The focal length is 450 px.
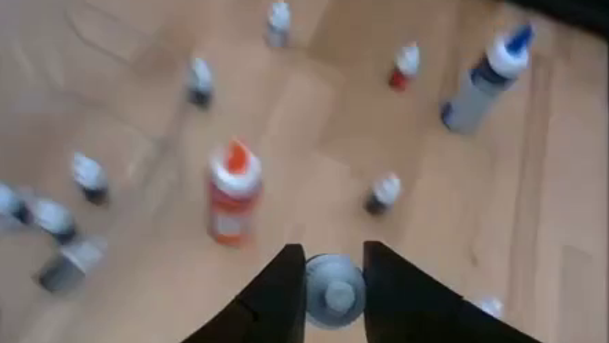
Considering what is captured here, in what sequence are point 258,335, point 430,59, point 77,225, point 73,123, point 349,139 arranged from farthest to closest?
point 430,59 → point 349,139 → point 73,123 → point 77,225 → point 258,335

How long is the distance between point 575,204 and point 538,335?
14.8cm

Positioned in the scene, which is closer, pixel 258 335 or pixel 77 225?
pixel 258 335

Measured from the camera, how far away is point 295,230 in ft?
1.17

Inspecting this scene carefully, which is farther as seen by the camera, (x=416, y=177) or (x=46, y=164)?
(x=416, y=177)

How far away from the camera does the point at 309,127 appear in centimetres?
41.4

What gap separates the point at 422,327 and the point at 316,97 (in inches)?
14.86

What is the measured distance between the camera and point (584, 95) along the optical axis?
0.52m

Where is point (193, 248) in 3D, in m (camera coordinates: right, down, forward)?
(-0.084, 0.058, 0.332)

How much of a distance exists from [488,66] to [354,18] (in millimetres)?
171

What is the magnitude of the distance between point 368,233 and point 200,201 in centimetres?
13.9

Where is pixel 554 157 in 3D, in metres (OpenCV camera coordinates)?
(0.252, -0.014, 0.459)

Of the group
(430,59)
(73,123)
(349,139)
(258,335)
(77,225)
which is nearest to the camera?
(258,335)

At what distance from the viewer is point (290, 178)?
14.98 inches

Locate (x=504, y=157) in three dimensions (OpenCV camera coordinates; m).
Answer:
(0.196, -0.013, 0.445)

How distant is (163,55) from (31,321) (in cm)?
25.5

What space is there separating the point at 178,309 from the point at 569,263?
334 mm

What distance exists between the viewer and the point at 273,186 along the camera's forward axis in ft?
1.23

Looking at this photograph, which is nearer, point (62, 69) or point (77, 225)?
point (77, 225)

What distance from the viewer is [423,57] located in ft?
1.62

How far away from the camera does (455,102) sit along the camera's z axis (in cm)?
43.5

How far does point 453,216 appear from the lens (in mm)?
396

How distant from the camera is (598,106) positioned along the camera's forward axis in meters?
0.51
